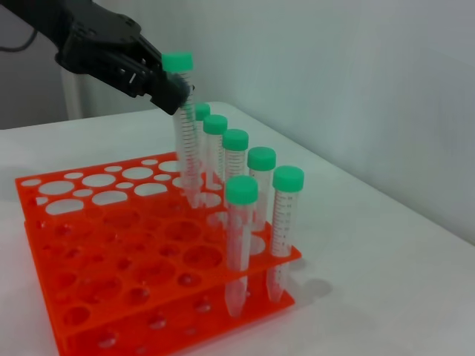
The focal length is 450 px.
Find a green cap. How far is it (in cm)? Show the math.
Pixel: (287, 176)
Opposite edges: (273, 179), (303, 179)
Size in pixels = 303 - 273 = 30 px
Actual size: about 2.1 cm
Depth = focal length * actual size / size in pixels = 450 * 2.1 / 30 = 31.5 cm
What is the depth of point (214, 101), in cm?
86.4
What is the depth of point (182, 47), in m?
0.907
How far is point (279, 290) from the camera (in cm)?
37.8
